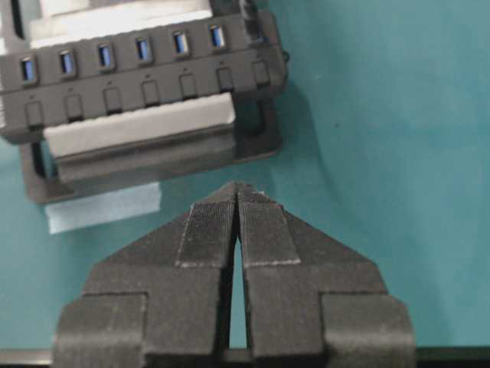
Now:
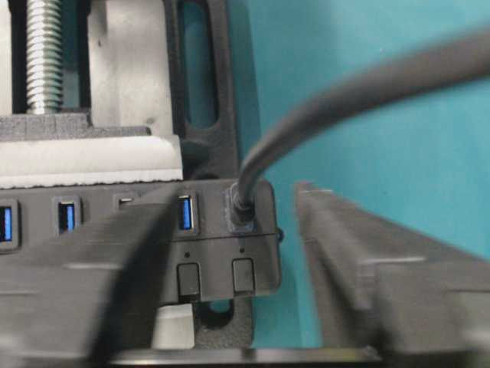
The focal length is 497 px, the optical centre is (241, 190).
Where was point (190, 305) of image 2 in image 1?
[228, 93]
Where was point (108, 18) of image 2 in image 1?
out of view
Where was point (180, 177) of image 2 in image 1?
[209, 15]
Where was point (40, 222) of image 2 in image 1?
[125, 53]
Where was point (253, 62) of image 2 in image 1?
out of view
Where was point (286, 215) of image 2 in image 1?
[294, 58]
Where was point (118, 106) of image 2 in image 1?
out of view
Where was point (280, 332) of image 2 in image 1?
[302, 140]
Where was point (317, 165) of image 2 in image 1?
[312, 21]
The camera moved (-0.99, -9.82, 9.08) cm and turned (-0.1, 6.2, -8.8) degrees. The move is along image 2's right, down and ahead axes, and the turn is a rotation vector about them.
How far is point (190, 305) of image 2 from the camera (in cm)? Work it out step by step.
Match in image 1: (228, 93)
Lens distortion: small
With the camera's turn undone = (228, 93) rotated by (0.1, -6.2, 8.8) degrees = (189, 86)
Shift in y = 86 - 305 = -219 px
Pixels from centre = 86 - 190 = -104 px
Depth = (focal length × move down - pixels from centre × move ahead) / shift = (497 × (-9.82) - (-104) × 9.08) / (-219) = (-4880.54 - (-944.32)) / (-219) = -3936.22 / (-219) = 18.0 cm
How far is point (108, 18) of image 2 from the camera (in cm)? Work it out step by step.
Match in image 1: out of view, so can't triangulate
Estimated depth ≈ 21.7 cm
